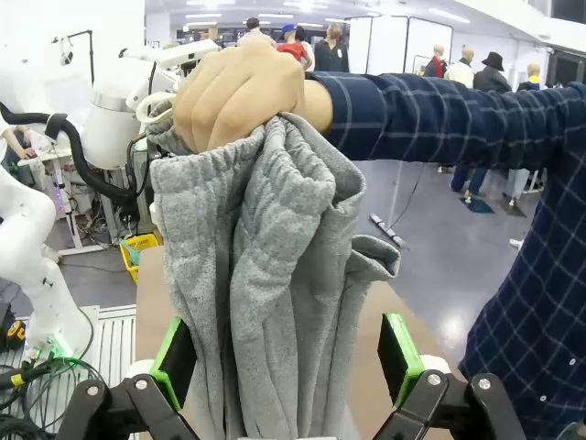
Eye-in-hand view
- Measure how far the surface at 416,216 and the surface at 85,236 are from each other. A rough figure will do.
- 285cm
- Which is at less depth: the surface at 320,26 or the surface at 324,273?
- The surface at 324,273
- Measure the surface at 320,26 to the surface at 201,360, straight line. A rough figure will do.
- 594cm
